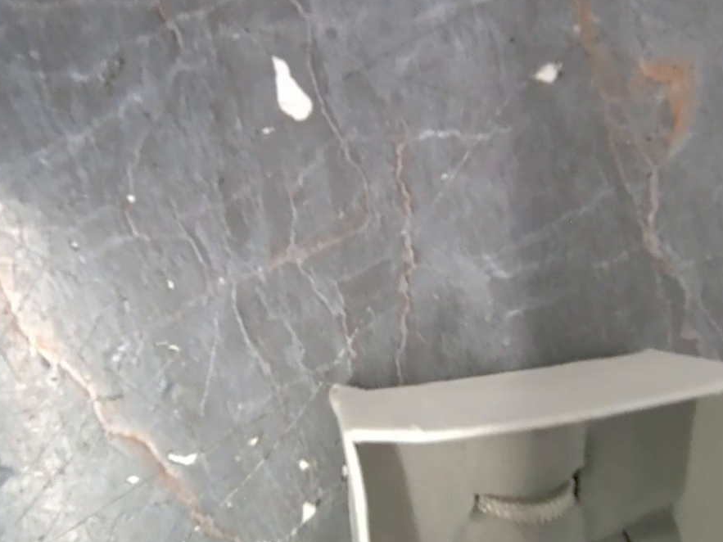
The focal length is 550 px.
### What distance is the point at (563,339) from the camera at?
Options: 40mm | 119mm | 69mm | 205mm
119mm

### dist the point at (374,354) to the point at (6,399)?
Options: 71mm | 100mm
71mm

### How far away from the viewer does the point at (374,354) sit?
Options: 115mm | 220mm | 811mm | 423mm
115mm

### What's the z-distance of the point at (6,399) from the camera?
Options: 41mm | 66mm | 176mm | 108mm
108mm

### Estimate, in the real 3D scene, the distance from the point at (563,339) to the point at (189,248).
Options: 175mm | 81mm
81mm

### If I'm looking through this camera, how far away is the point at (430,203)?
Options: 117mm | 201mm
117mm

